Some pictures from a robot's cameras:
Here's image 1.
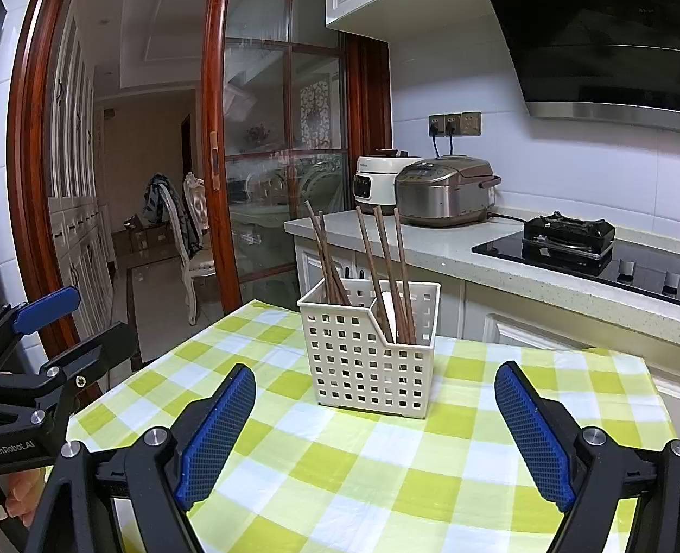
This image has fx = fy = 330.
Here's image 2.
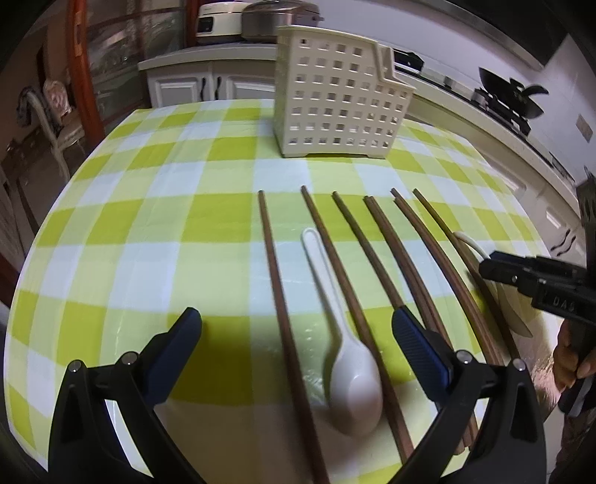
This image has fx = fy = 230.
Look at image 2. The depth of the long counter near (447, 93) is 0.37 metres.
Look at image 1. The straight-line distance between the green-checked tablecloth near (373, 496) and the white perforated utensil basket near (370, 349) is 0.16 metres.
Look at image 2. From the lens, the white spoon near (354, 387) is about 0.10 metres away.
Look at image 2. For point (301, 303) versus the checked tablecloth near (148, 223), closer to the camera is point (301, 303).
